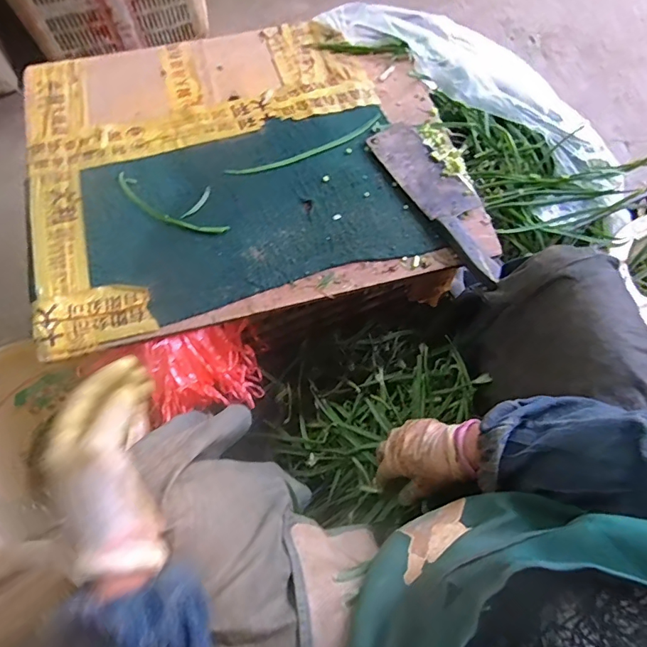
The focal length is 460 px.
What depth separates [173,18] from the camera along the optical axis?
3.720 ft

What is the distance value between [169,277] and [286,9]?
4.016ft

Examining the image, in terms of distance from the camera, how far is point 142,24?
112.7 centimetres

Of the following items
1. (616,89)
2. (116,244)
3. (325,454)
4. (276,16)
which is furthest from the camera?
(276,16)

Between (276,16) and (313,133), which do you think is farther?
(276,16)

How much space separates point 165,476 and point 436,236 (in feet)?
1.440

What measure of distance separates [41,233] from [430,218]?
517 millimetres

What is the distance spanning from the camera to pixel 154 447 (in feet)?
1.455

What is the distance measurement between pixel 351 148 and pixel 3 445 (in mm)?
667

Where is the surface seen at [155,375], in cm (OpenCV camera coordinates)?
(-20.9, 6.5, 56.8)

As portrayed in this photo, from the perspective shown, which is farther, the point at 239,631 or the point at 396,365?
the point at 396,365

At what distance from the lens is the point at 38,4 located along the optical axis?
102.3cm

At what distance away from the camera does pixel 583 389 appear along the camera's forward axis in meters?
0.464

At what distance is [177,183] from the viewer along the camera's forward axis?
0.631m

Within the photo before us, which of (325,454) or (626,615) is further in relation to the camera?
(325,454)

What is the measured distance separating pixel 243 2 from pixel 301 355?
1264mm

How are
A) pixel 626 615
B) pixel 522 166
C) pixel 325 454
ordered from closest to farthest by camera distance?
1. pixel 626 615
2. pixel 325 454
3. pixel 522 166

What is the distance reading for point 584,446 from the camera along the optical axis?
15.37 inches

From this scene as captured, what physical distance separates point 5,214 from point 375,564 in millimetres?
1009

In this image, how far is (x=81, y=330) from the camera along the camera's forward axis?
1.807 ft

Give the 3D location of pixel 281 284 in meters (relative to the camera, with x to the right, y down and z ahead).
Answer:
(-0.055, -0.050, 0.592)

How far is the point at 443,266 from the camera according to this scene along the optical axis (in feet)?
1.980

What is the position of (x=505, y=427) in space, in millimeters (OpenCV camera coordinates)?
(172, 98, 433)
